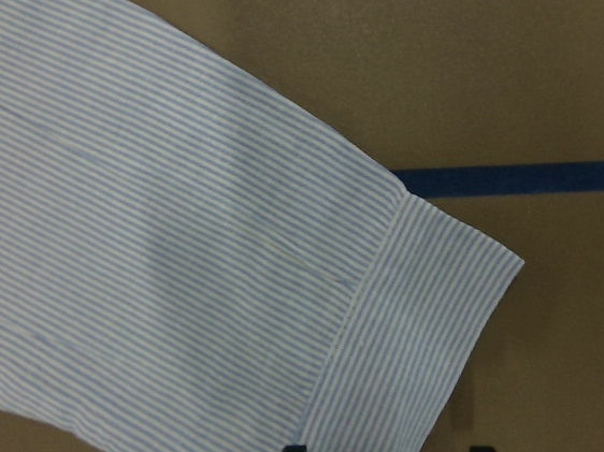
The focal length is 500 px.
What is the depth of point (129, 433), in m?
0.169
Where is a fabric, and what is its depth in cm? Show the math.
Position in the image: (228, 289)
Edges: (79, 436), (271, 89)
Size in the image = sqrt((271 - 79)^2 + (436 - 89)^2) = 397 px
True size ≈ 13.5 cm
Distance = focal length * true size / size in the image = 500 * 13.5 / 397 = 17.0 cm
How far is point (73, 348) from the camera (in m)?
0.171
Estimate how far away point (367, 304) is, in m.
0.165
